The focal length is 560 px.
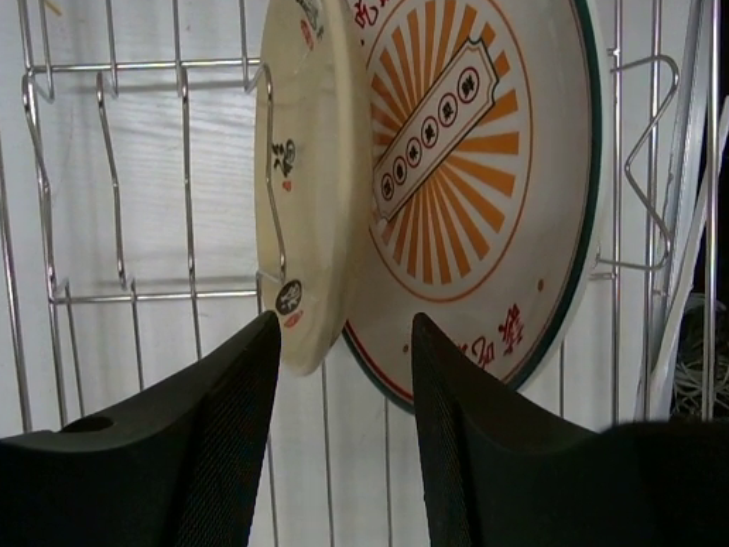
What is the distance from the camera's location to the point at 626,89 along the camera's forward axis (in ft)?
0.942

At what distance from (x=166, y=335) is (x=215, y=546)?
8.89 inches

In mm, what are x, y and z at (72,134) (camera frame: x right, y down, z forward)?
(-150, -71, 282)

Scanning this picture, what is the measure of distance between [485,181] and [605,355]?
185mm

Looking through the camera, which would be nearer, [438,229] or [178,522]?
[178,522]

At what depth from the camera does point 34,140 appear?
0.282 m

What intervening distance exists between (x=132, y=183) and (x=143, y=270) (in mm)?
46

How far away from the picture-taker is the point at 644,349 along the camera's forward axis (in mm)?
311

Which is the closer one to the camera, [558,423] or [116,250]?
[558,423]

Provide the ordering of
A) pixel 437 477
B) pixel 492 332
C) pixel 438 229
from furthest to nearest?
pixel 438 229 > pixel 492 332 > pixel 437 477

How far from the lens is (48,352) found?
0.974 feet

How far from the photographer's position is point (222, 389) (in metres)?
0.093

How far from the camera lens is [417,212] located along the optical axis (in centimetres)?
20.6

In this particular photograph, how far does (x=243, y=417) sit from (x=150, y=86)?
0.752ft

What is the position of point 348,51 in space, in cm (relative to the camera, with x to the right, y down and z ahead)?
(-0.4, -5.6, 13.9)

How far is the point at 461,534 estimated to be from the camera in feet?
0.237

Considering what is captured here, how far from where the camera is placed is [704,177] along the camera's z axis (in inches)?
11.97

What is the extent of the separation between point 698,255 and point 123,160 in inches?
12.62

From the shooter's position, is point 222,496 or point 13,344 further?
point 13,344

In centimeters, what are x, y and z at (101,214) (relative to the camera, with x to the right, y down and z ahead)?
(-13.7, -3.1, 28.8)

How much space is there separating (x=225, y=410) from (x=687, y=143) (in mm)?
301

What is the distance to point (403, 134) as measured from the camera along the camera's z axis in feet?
0.690

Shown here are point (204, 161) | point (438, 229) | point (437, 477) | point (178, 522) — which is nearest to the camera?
point (178, 522)
